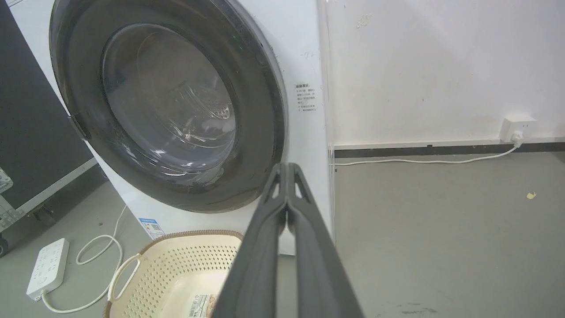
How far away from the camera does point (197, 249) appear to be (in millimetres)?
600

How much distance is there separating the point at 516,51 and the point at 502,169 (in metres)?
0.416

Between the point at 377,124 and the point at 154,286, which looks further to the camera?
the point at 377,124

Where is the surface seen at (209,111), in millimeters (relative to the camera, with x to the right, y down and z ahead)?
(-149, -97, 454)

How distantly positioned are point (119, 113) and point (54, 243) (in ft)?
2.549

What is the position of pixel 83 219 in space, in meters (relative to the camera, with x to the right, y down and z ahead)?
(-0.919, 0.288, 0.977)

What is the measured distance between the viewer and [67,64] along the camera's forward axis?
1.313 ft

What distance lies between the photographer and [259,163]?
39.2 cm

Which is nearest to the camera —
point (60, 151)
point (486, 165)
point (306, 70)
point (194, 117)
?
point (306, 70)

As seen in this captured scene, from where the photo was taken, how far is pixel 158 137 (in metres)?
0.532

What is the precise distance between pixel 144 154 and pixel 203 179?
17.0cm

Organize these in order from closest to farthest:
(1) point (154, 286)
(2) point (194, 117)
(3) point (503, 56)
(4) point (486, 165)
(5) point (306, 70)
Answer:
(5) point (306, 70) → (2) point (194, 117) → (1) point (154, 286) → (3) point (503, 56) → (4) point (486, 165)

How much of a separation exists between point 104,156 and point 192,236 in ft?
0.956

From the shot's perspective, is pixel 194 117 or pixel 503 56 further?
pixel 503 56

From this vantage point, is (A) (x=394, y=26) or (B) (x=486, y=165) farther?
(B) (x=486, y=165)

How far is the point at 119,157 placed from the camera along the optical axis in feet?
1.642

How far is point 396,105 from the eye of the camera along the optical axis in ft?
2.775

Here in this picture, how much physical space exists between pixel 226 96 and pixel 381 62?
2.086 feet

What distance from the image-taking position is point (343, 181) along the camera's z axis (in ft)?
2.915

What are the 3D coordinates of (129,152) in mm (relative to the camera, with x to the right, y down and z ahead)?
(-353, -13, 501)

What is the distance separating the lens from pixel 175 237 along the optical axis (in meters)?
0.583

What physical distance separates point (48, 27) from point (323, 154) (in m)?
0.573

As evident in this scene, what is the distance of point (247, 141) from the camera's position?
1.248 ft
